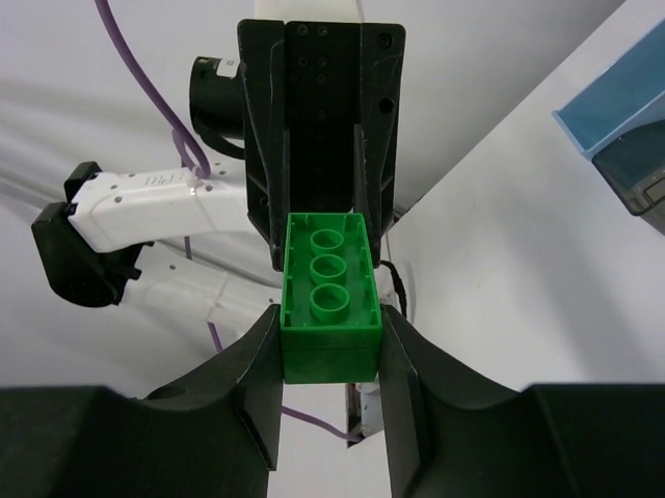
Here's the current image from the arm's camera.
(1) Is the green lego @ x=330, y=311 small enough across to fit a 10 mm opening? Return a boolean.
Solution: False
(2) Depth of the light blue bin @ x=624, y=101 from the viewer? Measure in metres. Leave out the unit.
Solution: 0.397
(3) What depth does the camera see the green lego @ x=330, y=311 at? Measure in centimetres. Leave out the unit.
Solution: 12.7
